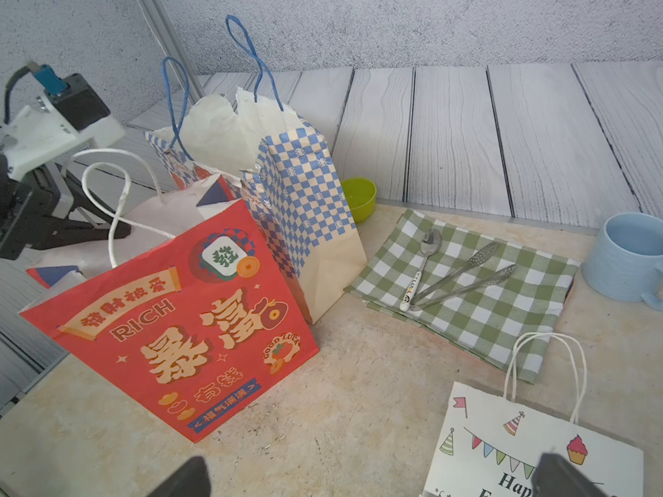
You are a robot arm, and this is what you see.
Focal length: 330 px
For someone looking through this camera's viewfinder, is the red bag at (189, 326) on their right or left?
left

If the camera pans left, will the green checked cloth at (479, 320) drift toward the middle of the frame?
no

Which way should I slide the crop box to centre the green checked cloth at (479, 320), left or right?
right

